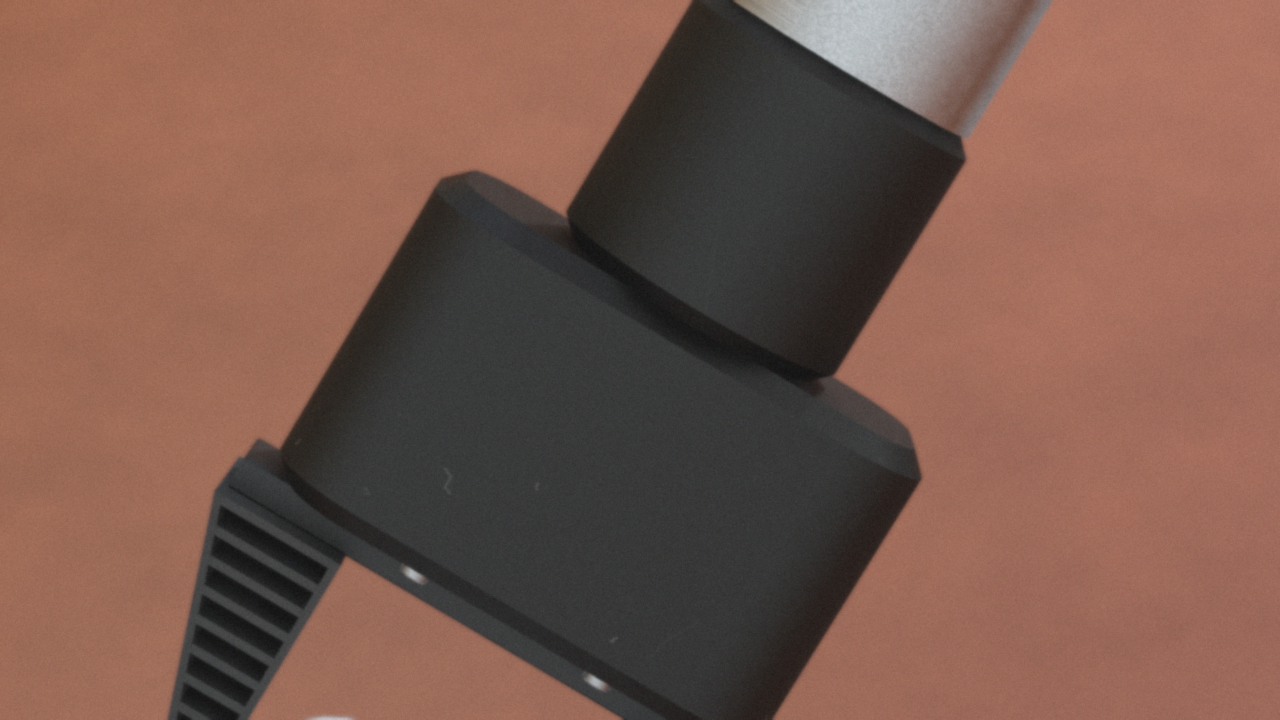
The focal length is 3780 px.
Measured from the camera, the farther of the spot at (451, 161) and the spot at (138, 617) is the spot at (451, 161).
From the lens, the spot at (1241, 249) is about 1.2 meters away.
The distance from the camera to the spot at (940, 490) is 1.1 meters.
